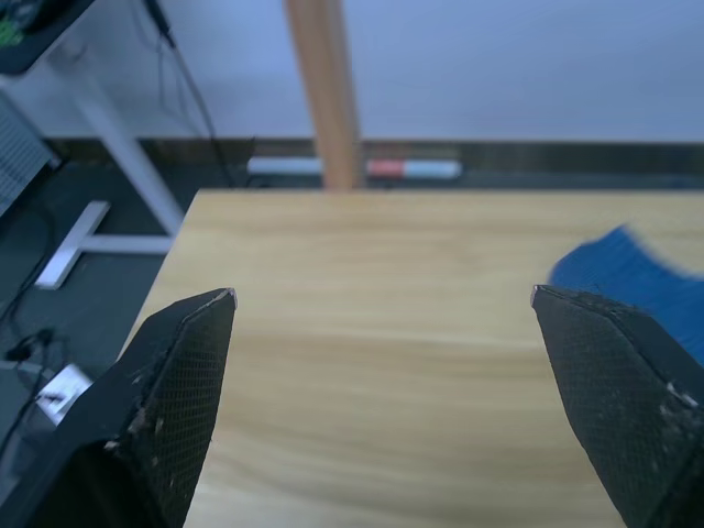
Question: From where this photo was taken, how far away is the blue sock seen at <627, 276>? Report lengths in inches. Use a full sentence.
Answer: The distance from the camera to the blue sock seen at <627, 276> is 8.9in.

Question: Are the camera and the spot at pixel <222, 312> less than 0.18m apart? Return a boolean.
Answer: true

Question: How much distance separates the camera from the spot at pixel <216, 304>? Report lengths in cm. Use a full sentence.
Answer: The spot at pixel <216, 304> lies at roughly 9.0cm from the camera.

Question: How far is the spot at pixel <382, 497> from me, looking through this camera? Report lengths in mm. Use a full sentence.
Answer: The estimated depth of the spot at pixel <382, 497> from the camera is 179mm.

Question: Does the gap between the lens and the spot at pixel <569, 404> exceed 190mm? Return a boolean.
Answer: false

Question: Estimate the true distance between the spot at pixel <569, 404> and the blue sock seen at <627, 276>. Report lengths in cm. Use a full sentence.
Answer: The distance separating the spot at pixel <569, 404> and the blue sock seen at <627, 276> is roughly 17.5cm.

